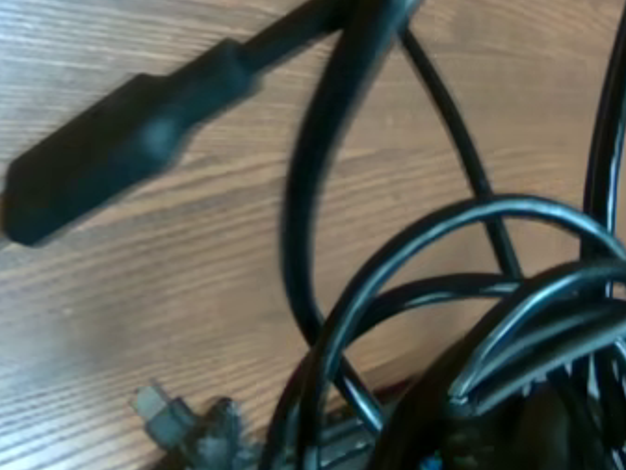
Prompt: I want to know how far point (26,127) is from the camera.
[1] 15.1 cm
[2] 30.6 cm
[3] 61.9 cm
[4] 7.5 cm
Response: [2]

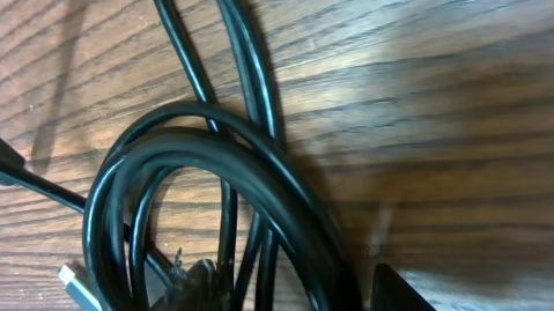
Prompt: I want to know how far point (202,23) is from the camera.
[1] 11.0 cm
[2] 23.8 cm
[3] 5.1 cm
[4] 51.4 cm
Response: [1]

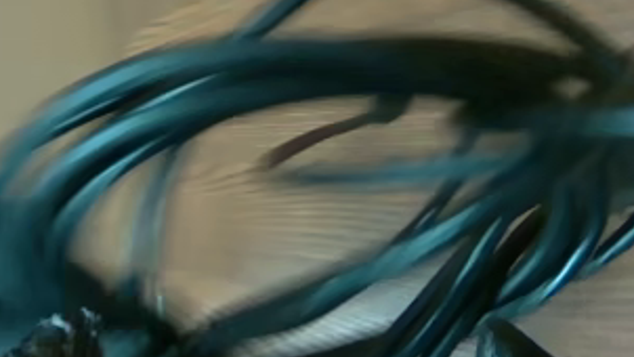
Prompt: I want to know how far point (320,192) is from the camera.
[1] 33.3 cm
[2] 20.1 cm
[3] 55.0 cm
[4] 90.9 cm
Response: [3]

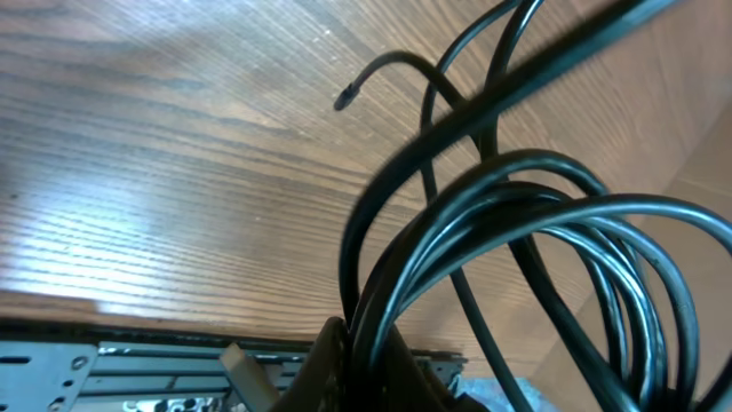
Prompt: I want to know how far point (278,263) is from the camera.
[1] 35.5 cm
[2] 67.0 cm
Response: [1]

